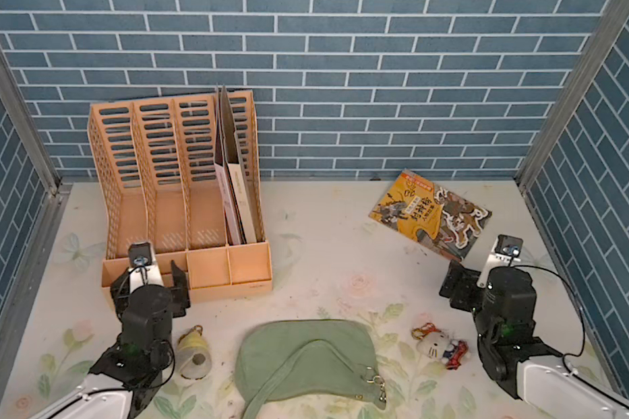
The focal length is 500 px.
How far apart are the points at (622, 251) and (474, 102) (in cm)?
41.8
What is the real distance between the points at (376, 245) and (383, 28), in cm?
45.8
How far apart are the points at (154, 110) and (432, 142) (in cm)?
64.8
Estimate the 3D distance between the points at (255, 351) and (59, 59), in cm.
70.2
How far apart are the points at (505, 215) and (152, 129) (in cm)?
83.8
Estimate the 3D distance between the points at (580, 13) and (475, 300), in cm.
61.0
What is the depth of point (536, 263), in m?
1.085
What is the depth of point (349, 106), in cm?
110.6
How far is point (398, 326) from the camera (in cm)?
98.5
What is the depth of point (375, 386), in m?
0.878
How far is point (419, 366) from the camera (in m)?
0.930
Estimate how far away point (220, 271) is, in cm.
100.4
